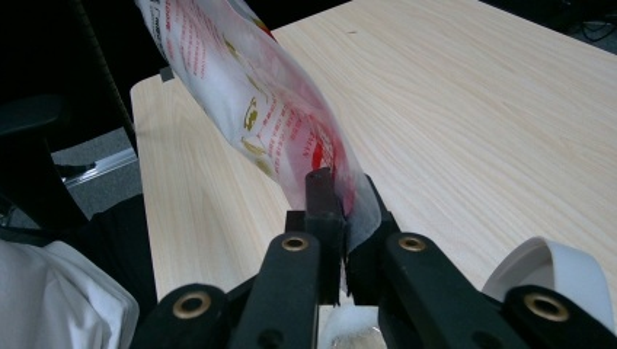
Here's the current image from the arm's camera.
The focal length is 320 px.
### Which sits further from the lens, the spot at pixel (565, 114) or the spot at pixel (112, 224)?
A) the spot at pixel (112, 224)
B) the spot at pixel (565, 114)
A)

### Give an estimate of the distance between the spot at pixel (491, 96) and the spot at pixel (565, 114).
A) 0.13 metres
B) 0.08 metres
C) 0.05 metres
B)

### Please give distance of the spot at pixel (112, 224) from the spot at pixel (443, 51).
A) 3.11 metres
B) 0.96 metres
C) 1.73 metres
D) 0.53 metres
D)

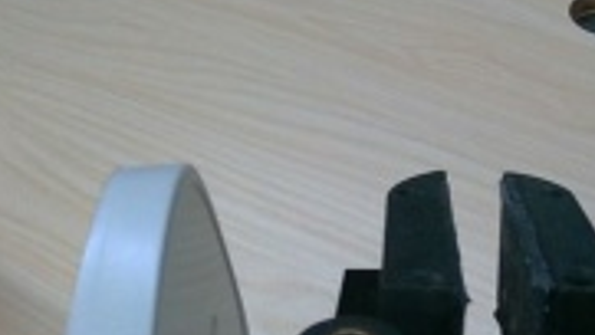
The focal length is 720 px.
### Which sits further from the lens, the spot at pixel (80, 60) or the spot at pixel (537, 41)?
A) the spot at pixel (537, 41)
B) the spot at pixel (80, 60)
B)

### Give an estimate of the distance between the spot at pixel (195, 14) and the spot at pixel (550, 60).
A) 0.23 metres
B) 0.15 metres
A)

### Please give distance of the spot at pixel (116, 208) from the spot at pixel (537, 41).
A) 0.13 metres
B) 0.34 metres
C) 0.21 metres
B)

